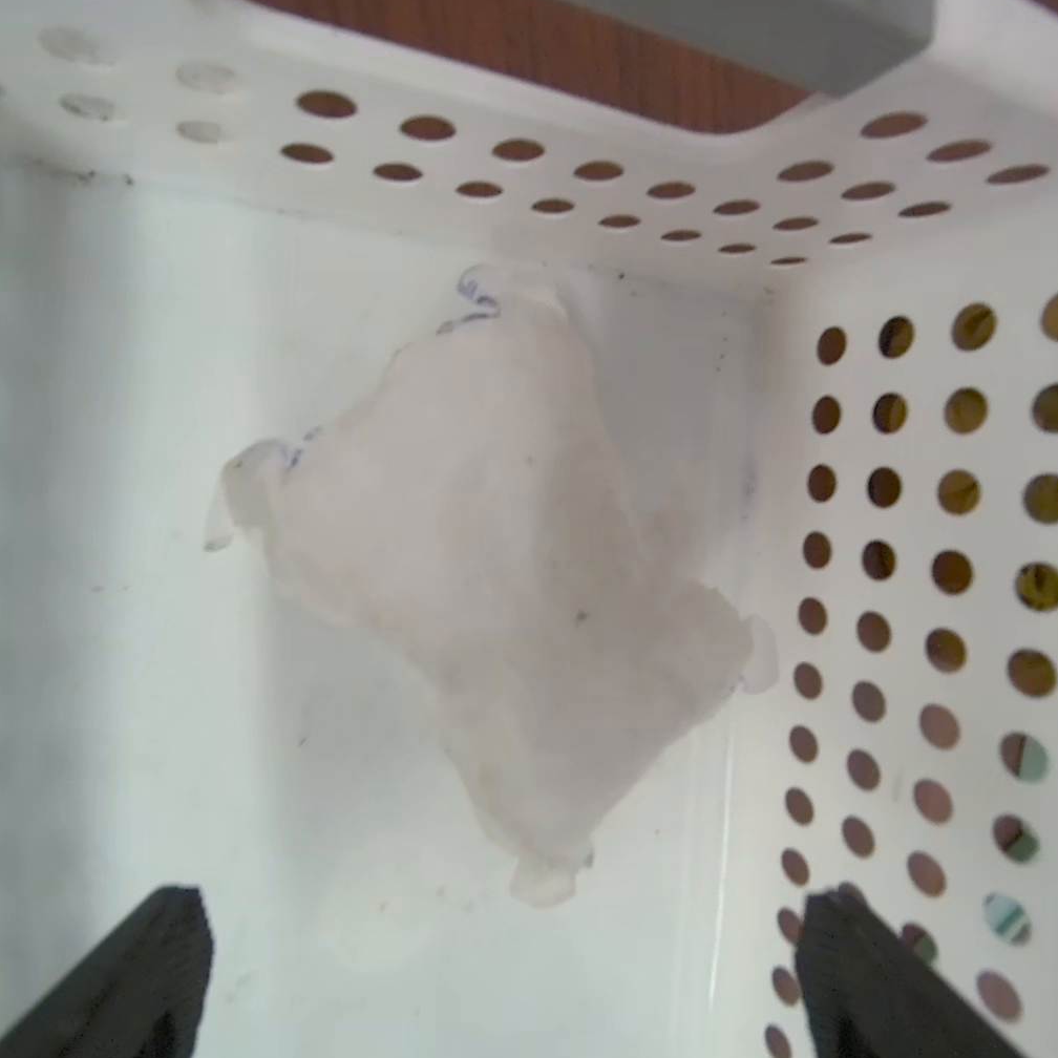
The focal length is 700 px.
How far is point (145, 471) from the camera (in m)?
0.125
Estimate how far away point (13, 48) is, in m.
0.087
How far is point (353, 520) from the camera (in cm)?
10.6
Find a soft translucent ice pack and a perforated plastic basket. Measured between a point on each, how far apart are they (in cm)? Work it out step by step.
Soft translucent ice pack: at (478, 586), depth ~ 10.9 cm
Perforated plastic basket: at (586, 181), depth ~ 11.7 cm
Difference across the image ~ 6.5 cm
Depth difference = 11.7 - 10.9 = 0.8 cm
Total distance = sqrt(difference across the image**2 + depth difference**2) = sqrt(6.5**2 + 0.8**2) = 6.5 cm
